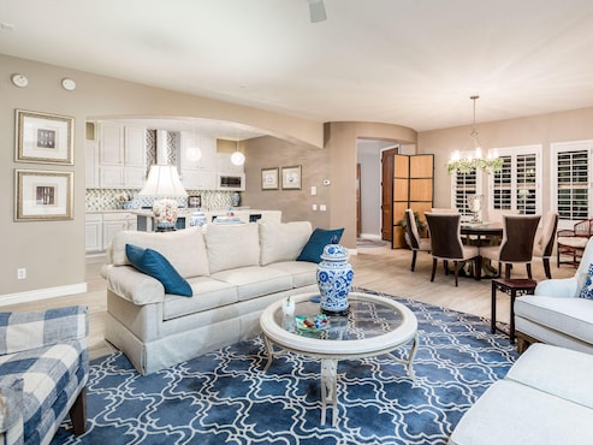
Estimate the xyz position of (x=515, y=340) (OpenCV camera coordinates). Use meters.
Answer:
(1.79, 0.97, 2.82)

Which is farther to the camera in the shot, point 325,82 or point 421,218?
point 421,218

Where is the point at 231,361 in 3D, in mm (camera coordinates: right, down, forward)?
(-464, 1005, 2599)

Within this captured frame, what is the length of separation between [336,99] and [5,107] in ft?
13.4

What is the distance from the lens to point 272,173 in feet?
28.2

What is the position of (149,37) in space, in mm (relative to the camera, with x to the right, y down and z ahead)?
(-1380, -1744, 3532)

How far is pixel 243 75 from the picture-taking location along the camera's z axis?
4527 mm

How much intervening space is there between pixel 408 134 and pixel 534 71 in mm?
3594

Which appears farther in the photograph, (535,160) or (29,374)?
(535,160)

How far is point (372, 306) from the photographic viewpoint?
8.39ft

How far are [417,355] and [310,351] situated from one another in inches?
46.4

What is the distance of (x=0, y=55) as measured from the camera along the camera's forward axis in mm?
4056

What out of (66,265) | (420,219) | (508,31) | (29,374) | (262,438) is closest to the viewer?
(29,374)

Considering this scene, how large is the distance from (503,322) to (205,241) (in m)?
2.89

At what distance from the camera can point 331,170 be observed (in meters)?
7.24

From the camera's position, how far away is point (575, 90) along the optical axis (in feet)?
16.2

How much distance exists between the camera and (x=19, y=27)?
339 centimetres

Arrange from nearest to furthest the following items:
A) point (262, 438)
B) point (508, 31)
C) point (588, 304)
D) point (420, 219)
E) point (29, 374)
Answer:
point (29, 374) → point (262, 438) → point (588, 304) → point (508, 31) → point (420, 219)

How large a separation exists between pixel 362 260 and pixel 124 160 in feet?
16.7

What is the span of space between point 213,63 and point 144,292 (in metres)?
2.86

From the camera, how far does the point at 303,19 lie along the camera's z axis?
3.13 m

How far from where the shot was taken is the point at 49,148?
14.3 feet

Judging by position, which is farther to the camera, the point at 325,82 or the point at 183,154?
the point at 183,154
